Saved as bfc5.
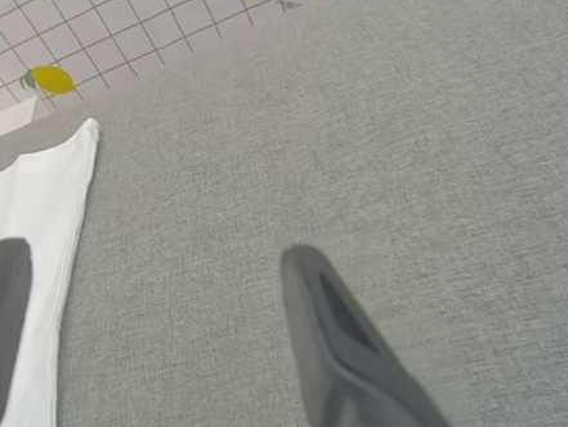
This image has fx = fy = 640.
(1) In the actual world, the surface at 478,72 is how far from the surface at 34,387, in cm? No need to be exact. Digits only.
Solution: 24
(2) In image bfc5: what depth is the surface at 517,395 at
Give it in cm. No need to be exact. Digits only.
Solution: 21
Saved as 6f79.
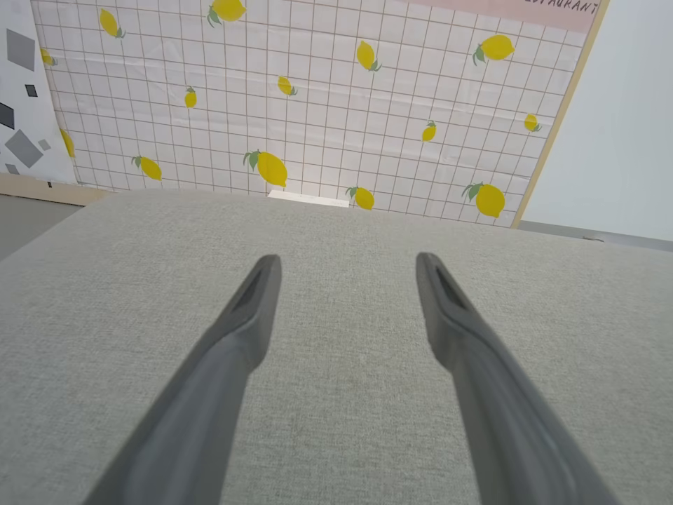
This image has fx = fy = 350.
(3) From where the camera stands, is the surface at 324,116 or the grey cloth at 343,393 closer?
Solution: grey cloth at 343,393
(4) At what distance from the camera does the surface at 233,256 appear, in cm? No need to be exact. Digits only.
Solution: 32
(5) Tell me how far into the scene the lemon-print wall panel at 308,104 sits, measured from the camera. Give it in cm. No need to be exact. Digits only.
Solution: 83
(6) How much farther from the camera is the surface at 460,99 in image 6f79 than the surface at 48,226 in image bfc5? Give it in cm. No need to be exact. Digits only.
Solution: 46
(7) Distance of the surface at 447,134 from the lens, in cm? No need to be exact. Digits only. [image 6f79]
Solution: 84
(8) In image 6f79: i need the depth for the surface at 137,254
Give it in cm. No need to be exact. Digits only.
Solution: 31
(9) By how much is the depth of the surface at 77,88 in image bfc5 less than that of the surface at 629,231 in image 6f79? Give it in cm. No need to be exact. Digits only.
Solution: 16
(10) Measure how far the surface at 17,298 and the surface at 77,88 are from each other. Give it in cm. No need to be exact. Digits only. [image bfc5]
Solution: 95
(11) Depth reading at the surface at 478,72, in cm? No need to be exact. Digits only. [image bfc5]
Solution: 31
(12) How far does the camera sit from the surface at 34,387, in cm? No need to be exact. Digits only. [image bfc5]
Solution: 26
